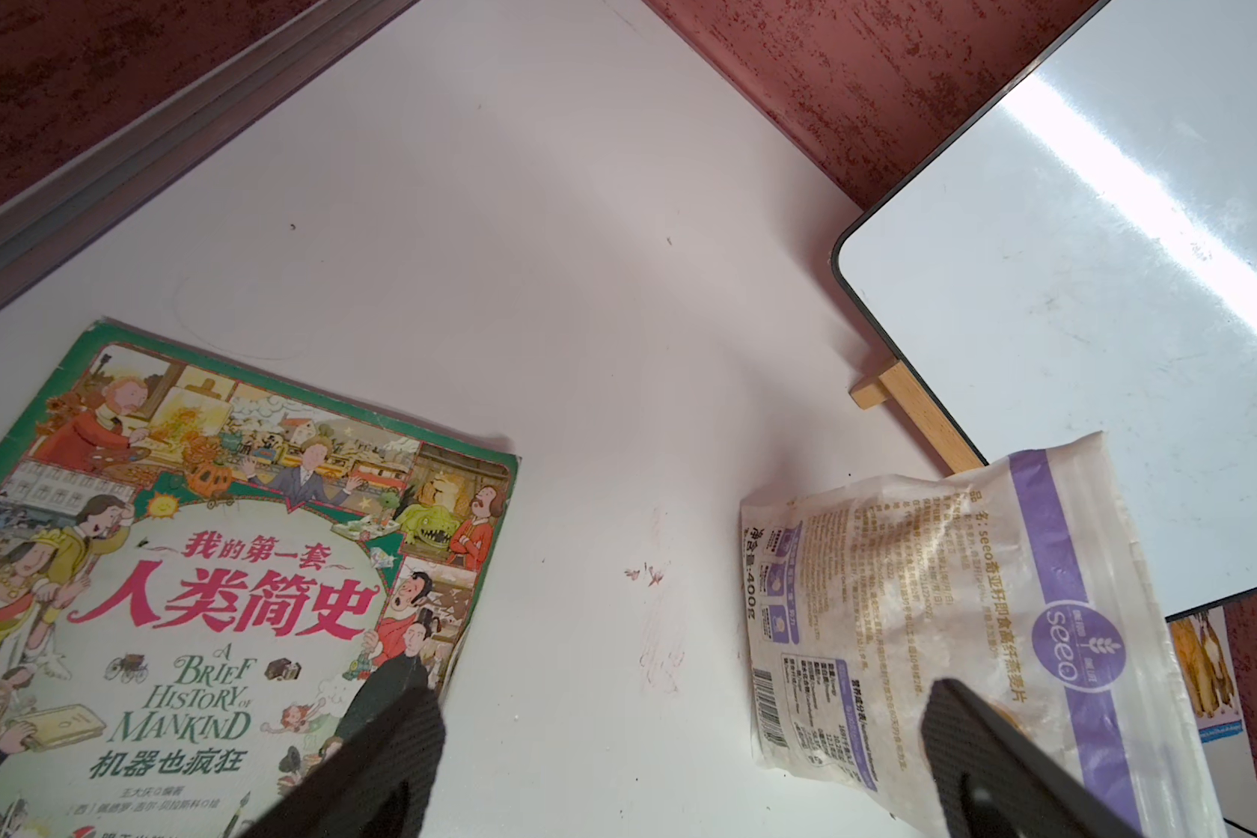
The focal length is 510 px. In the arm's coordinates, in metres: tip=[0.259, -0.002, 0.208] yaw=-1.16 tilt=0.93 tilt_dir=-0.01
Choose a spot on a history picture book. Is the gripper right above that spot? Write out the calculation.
History picture book: pixel (233, 540)
Spot straight below the gripper: (496, 653)
Error right in the image: about -0.116 m
Error up in the image: about 0.045 m
Image right, in the arm's axes = (cos(yaw), sin(yaw)) = (cos(-1.16), sin(-1.16)) = (0.399, -0.917)
Image up, in the arm's axes = (-sin(yaw), cos(yaw)) = (0.917, 0.399)
Move = error right * image right + error up * image up = -0.116 * (0.399, -0.917) + 0.045 * (0.917, 0.399) = (-0.005, 0.124) m
Goal = tip + move = (0.259, -0.002) + (-0.005, 0.124) = (0.254, 0.122) m
Length of the move = sqrt((-0.005)^2 + 0.124^2) = 0.124 m
Lined up (within 0.02 m)? 0.124 >= 0.02, so no
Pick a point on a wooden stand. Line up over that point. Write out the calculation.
Wooden stand: pixel (895, 384)
Spot straight below the gripper: (496, 653)
Error right in the image: about 0.270 m
Error up in the image: about 0.179 m
Image right, in the arm's axes = (cos(yaw), sin(yaw)) = (cos(-1.16), sin(-1.16)) = (0.399, -0.917)
Image up, in the arm's axes = (-sin(yaw), cos(yaw)) = (0.917, 0.399)
Move = error right * image right + error up * image up = 0.270 * (0.399, -0.917) + 0.179 * (0.917, 0.399) = (0.272, -0.176) m
Goal = tip + move = (0.259, -0.002) + (0.272, -0.176) = (0.531, -0.178) m
Length of the move = sqrt(0.272^2 + (-0.176)^2) = 0.324 m
Lined up before the move (within 0.02 m)? 0.324 >= 0.02, so no
